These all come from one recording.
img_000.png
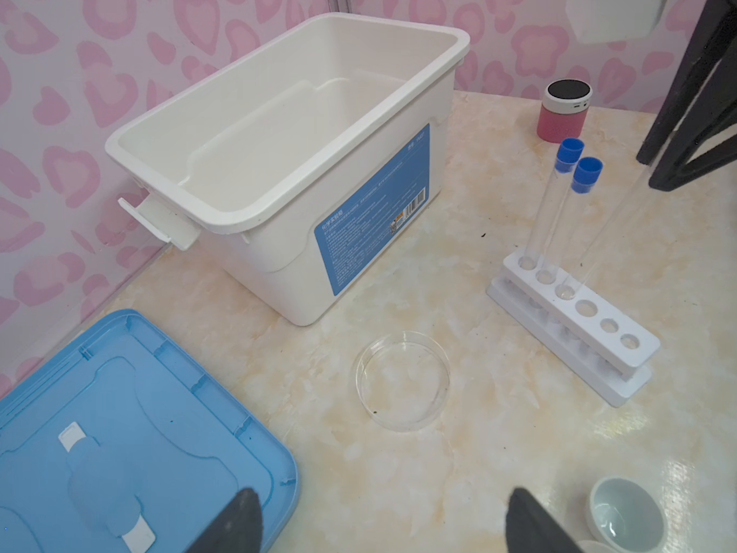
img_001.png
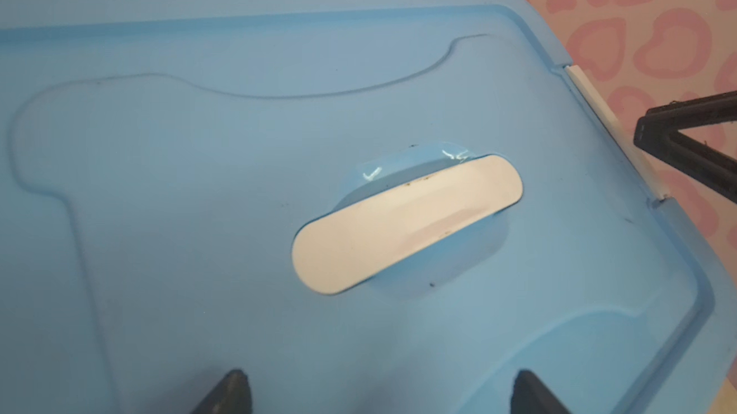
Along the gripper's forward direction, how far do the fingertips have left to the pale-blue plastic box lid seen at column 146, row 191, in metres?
0.040 m

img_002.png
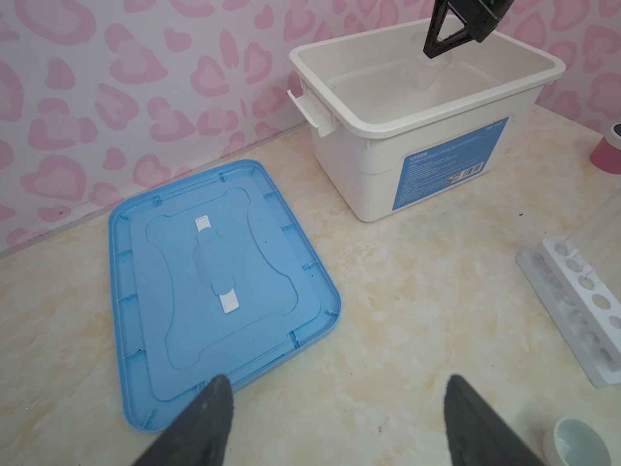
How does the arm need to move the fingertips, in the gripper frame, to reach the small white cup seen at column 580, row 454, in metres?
right by 0.221 m, down by 0.204 m, forward by 0.085 m

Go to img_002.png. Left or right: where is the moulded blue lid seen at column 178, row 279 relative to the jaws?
left

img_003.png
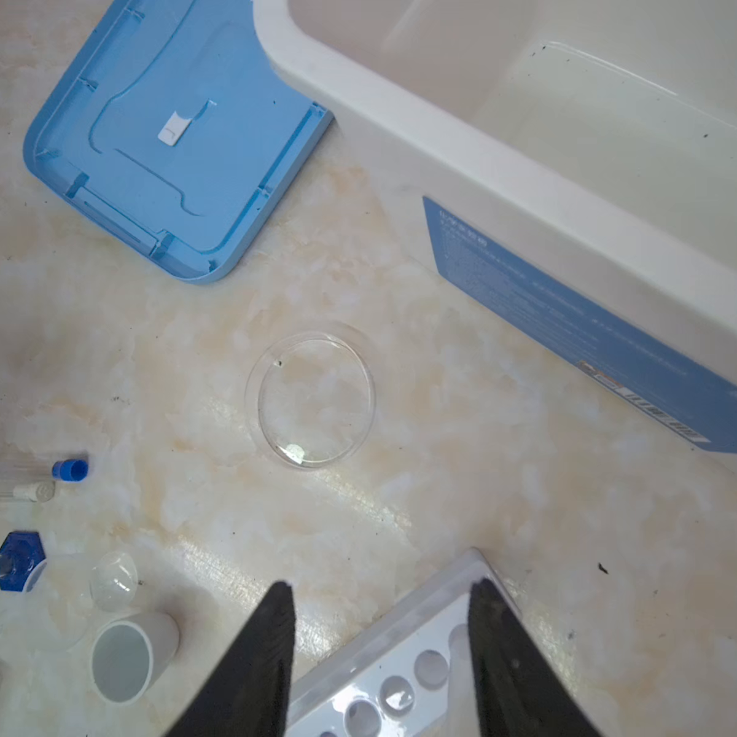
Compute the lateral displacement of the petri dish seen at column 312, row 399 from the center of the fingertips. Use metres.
left by 0.044 m

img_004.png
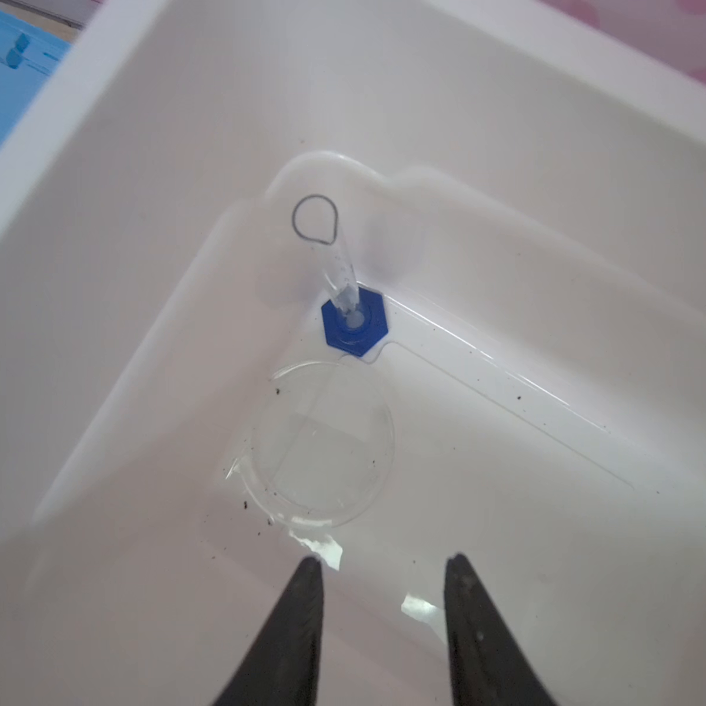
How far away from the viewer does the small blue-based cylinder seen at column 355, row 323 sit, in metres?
0.248 m

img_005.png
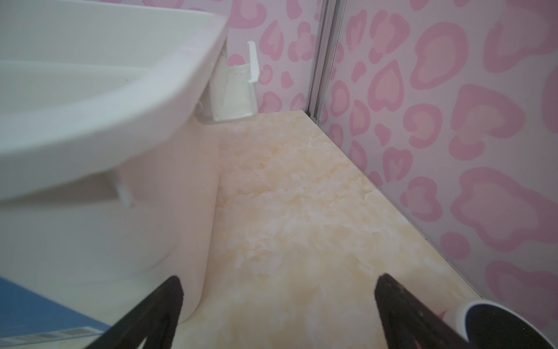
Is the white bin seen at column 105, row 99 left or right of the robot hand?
left

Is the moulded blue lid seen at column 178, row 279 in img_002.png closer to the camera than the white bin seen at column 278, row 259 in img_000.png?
no

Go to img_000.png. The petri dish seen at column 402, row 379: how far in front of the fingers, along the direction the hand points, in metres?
0.224 m

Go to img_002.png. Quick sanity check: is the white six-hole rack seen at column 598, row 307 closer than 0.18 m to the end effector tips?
no

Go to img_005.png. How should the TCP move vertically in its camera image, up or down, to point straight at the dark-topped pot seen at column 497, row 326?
down

